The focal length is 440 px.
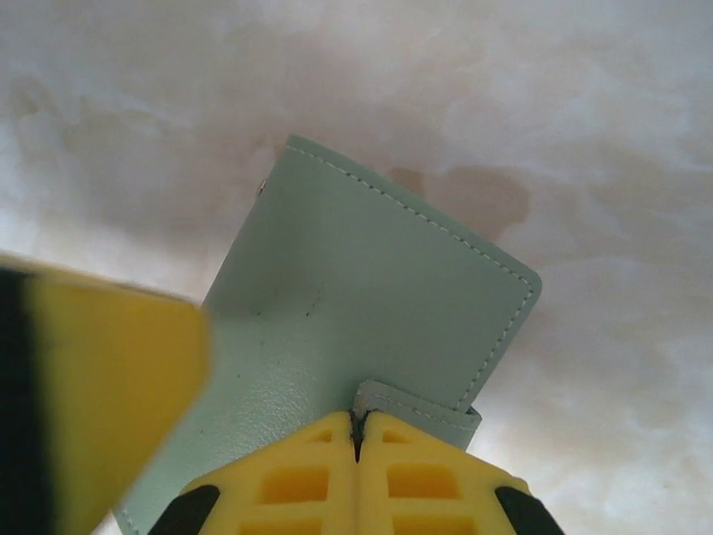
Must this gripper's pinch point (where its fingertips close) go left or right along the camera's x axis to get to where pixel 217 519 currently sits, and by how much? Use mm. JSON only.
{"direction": "left", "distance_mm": 18}

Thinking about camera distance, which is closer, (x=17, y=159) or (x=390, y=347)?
(x=390, y=347)

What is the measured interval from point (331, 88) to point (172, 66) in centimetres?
5.2

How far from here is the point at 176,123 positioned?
0.138 meters

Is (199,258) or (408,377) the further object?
(199,258)

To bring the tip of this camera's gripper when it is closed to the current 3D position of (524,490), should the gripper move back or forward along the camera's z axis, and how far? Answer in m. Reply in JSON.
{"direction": "back", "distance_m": 0.031}

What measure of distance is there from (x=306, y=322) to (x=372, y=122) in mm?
62

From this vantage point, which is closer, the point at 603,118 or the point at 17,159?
the point at 603,118

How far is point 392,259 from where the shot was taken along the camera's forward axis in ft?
0.346

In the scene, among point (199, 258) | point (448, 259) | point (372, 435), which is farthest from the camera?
point (199, 258)

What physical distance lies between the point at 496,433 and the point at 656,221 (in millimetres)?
74

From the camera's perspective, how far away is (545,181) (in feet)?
0.396

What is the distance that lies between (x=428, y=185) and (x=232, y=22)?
0.256ft

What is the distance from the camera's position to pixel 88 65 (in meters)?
0.142

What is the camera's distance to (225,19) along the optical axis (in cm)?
13.3

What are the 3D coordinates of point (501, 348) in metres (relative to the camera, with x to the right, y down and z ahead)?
(0.036, 0.019, 0.109)

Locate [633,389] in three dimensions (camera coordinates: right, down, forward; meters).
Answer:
(0.077, 0.033, 0.121)

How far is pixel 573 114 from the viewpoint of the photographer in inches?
4.65

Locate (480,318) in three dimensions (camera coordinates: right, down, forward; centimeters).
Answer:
(3.0, 1.1, 10.7)

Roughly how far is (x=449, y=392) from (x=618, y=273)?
58 mm

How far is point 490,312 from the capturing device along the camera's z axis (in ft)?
0.352

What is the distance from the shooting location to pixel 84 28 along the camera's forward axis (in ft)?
0.463

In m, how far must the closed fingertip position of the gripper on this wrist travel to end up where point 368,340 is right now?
0.023

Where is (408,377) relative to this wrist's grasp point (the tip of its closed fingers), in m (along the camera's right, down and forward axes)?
(0.012, -0.010, 0.013)

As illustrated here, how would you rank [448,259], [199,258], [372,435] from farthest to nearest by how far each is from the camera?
[199,258]
[448,259]
[372,435]

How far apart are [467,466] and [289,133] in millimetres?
104

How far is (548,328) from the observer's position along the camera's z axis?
0.124m
